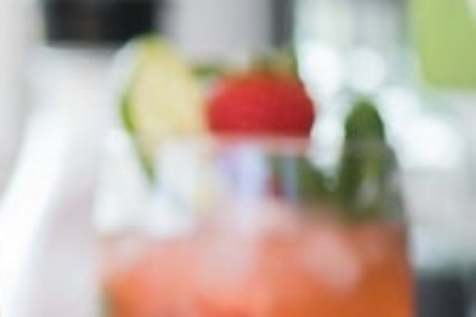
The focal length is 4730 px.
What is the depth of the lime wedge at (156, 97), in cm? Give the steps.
Endpoints: (151, 37), (151, 172)
Physical size ≈ 4.3 cm
Size in the image = 172 - 37 = 135 px
Distance = focal length · physical size / size in the image = 4730 · 4.3 / 135 = 150.7 cm
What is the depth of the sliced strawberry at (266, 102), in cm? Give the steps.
Endpoints: (205, 103), (313, 103)
Physical size ≈ 3.4 cm
Size in the image = 313 - 205 = 108 px
Distance = focal length · physical size / size in the image = 4730 · 3.4 / 108 = 148.9 cm
